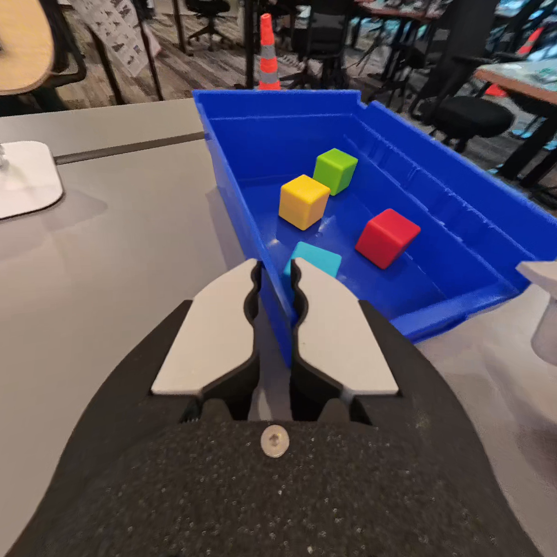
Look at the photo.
How far does the camera sit from the point at x=98, y=27? Reply in plain English.
=> The distance between the lens and the point at x=98, y=27 is 57.4 in.
Is the distance from the camera to the point at x=298, y=221 greater than the distance to the point at x=284, y=33?
=> Nope.
Which lies at a shorter distance from the camera: the point at x=444, y=103 or the blue bin at x=452, y=193? Reply in plain English.
=> Between the point at x=444, y=103 and the blue bin at x=452, y=193, the lens is nearest to the blue bin at x=452, y=193.
What distance separates the point at x=298, y=221 from the blue bin at x=452, y=193? Reply in plain English.
=> The real-world distance between the point at x=298, y=221 and the blue bin at x=452, y=193 is approximately 6.0 in.
what is distance of the point at x=277, y=52 to the camera
Reply in plain English.
=> The camera is separated from the point at x=277, y=52 by 143.4 in.
